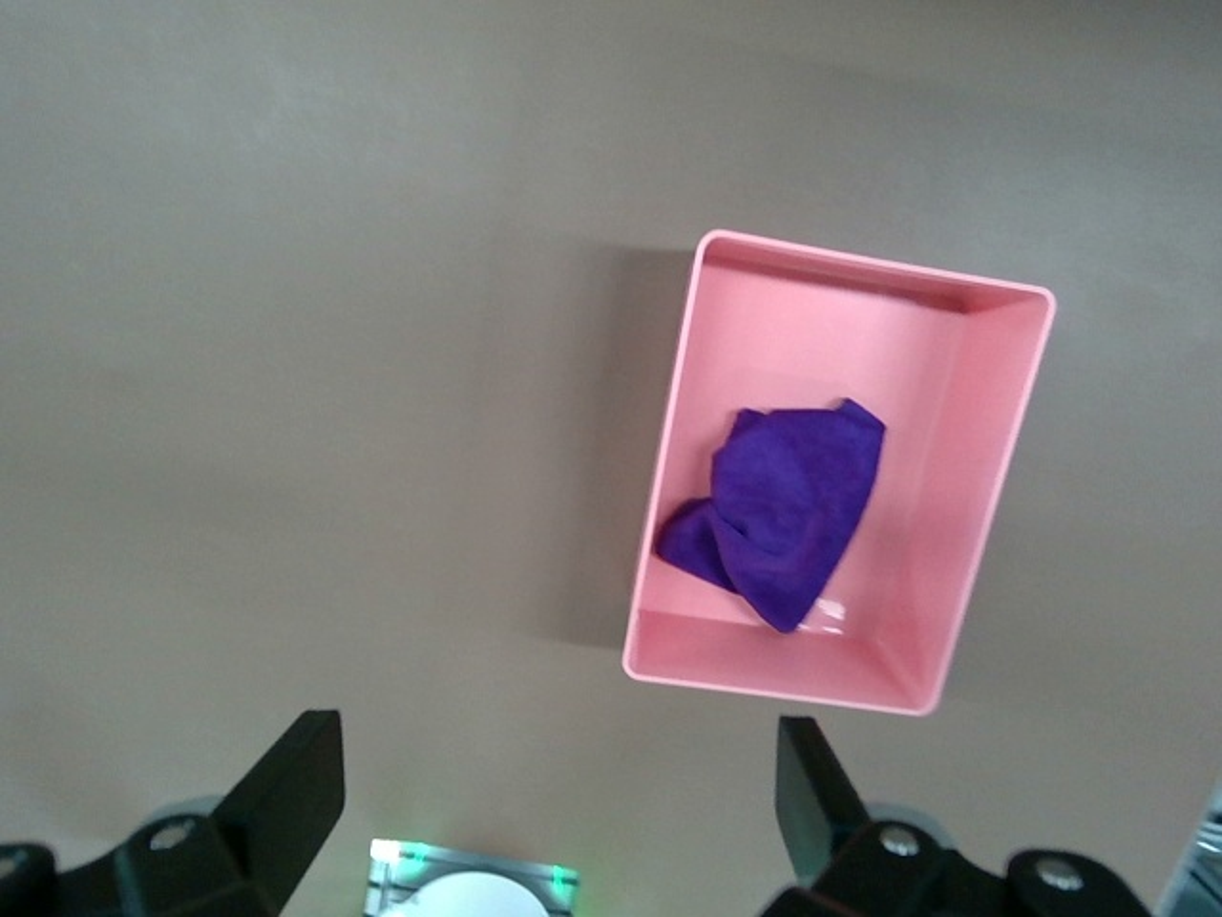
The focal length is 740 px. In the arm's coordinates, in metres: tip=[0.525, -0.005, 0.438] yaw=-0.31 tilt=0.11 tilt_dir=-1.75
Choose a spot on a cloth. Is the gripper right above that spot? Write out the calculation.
Cloth: at (795, 472)
Spot straight below the gripper: (588, 414)
Offset right in the picture ≈ 0.158 m
Offset up in the picture ≈ -0.042 m
Picture right, in the arm's axes = (cos(yaw), sin(yaw)) = (cos(-0.31), sin(-0.31)) = (0.952, -0.305)
Picture up, in the arm's axes = (-sin(yaw), cos(yaw)) = (0.305, 0.952)
Move = offset right · picture right + offset up · picture up = 0.158 · (0.952, -0.305) + (-0.042) · (0.305, 0.952) = (0.138, -0.088) m
Target = tip + move = (0.525, -0.005) + (0.138, -0.088) = (0.663, -0.093) m
Distance to move = √(0.138² + (-0.088)²) = 0.164 m
Lined up (within 0.02 m)? 0.164 ≥ 0.02, so no
